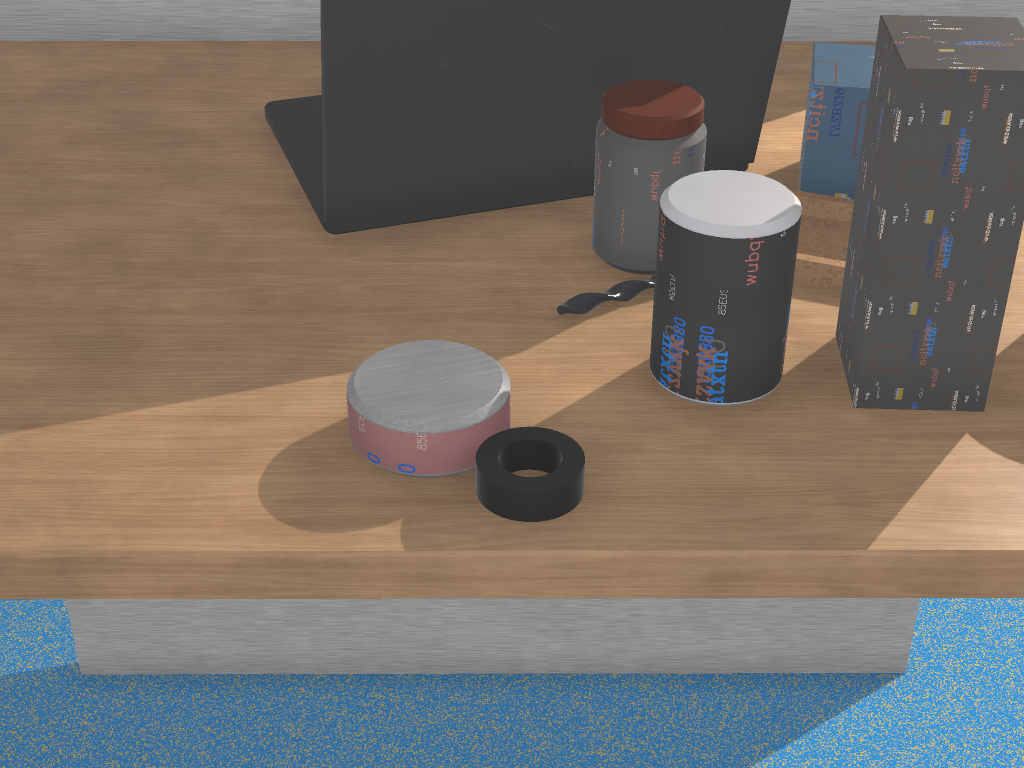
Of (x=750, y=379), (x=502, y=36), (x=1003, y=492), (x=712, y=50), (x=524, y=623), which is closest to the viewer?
(x=1003, y=492)

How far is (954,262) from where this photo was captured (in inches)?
30.71

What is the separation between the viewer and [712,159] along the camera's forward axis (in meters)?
1.061

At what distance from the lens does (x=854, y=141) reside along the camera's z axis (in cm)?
100.0

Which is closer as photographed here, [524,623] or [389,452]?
[389,452]

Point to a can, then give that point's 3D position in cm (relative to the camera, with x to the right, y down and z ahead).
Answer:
(723,286), at (10.9, -5.0, 78.8)

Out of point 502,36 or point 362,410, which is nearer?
point 362,410

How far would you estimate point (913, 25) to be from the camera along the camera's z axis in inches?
30.51

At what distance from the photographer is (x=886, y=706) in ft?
5.483

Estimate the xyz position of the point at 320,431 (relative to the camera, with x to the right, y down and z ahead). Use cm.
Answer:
(-10.2, 2.5, 81.2)

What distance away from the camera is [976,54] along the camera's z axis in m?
0.741

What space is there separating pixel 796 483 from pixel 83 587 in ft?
1.168

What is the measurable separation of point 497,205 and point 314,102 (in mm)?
210

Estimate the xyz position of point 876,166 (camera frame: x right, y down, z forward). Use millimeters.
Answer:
(188, -112, 787)

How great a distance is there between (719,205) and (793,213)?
38mm

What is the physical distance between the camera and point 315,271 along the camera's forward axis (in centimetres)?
95.8

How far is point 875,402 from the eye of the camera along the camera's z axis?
2.718 feet

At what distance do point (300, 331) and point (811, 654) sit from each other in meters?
0.980
